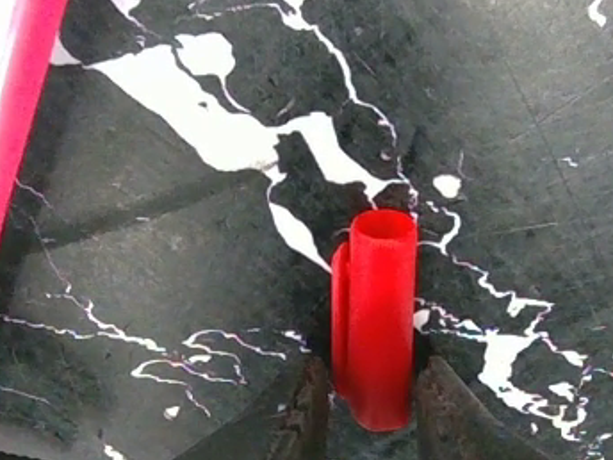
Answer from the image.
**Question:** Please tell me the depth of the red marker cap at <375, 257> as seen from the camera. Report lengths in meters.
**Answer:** It's about 0.124 meters away.

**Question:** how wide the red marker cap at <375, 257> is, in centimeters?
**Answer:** Looks like 1.4 centimeters.

